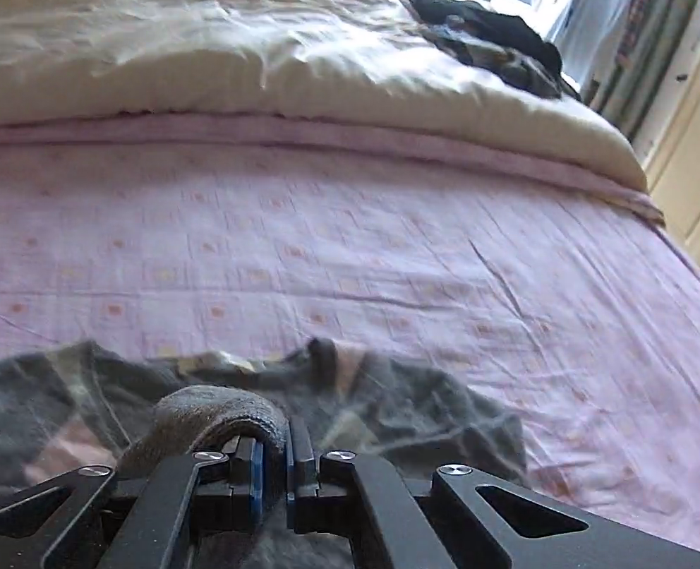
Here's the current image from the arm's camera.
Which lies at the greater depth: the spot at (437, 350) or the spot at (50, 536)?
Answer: The spot at (437, 350).
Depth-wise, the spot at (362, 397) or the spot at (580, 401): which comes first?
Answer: The spot at (362, 397).
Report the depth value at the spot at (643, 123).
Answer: 2404 millimeters.
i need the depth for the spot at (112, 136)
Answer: 555 millimeters.
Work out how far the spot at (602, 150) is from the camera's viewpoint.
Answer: 874 millimeters.
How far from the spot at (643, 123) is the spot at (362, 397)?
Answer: 2747 millimeters.
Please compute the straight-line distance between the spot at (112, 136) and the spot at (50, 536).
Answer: 584 millimeters.
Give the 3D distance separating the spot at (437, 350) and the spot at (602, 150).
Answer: 662 millimeters.
